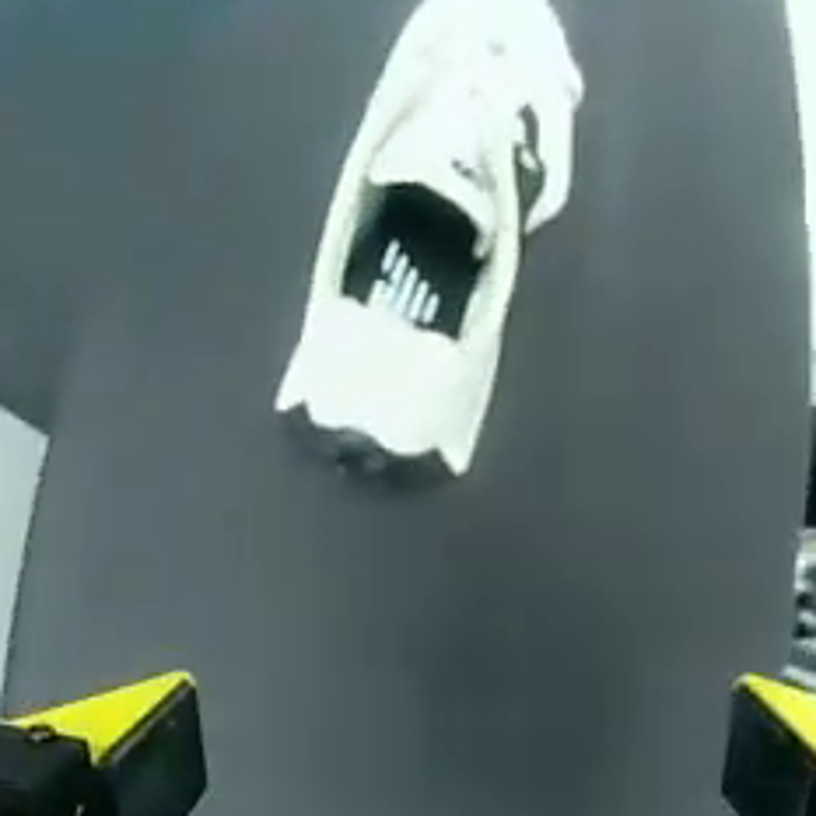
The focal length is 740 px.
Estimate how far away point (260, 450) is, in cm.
33.5
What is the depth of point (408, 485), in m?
0.340
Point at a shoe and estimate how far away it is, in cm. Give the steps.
Location: (457, 162)
Edges: (340, 172), (524, 239)
Apparent size = √((524 − 340)² + (239 − 172)²) = 196 px
Physical size ≈ 7.7 cm
Depth = focal length × physical size ÷ apparent size = 740 × 7.7 ÷ 196 = 29.1 cm
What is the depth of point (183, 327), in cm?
34.6
